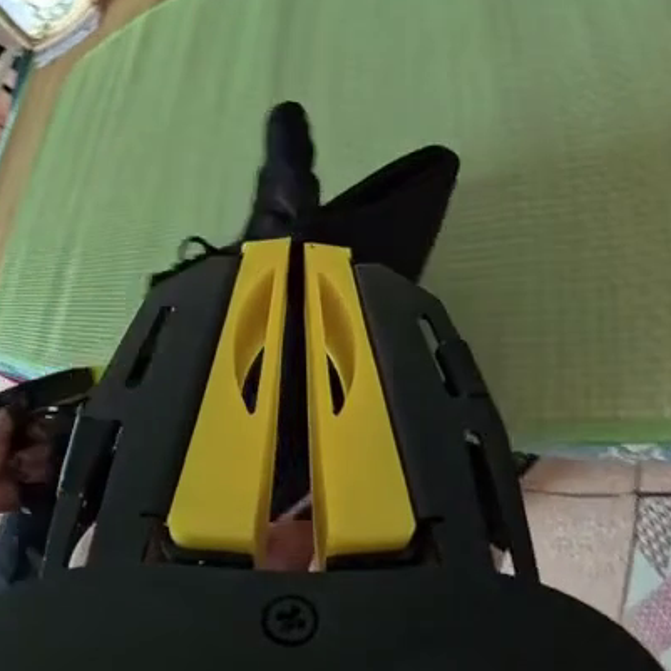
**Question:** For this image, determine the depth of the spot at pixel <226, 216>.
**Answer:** 0.49 m.

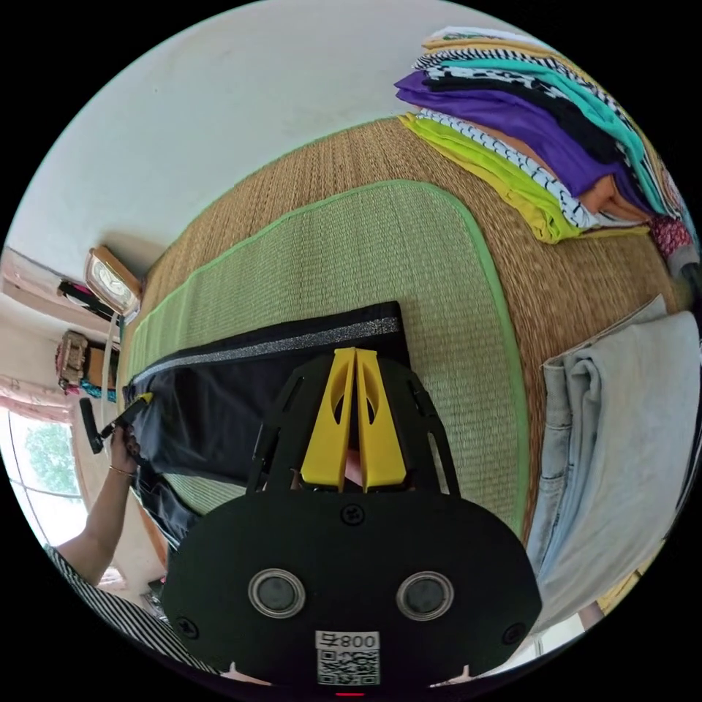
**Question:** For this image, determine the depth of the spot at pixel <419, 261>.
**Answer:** 0.18 m.

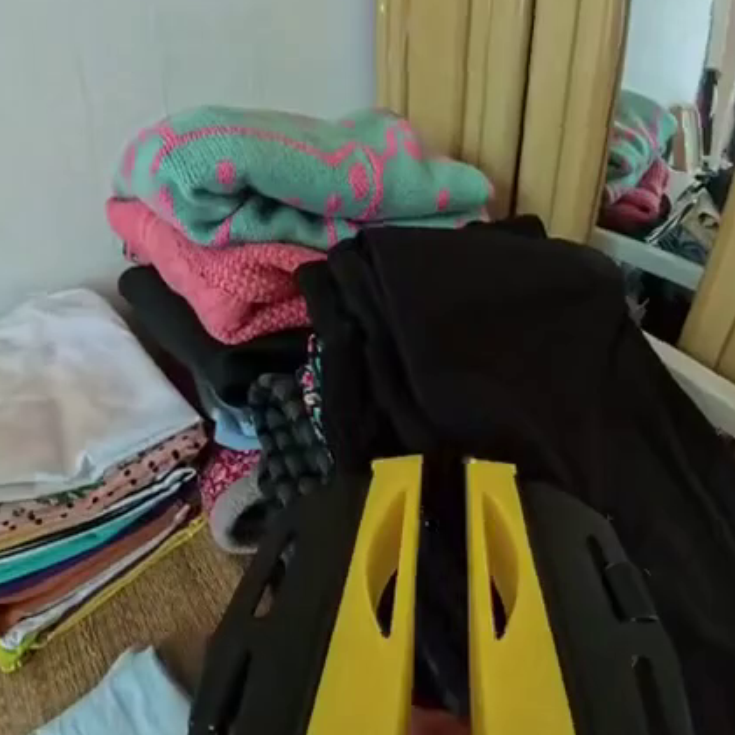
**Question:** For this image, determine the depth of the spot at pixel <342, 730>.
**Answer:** 0.05 m.

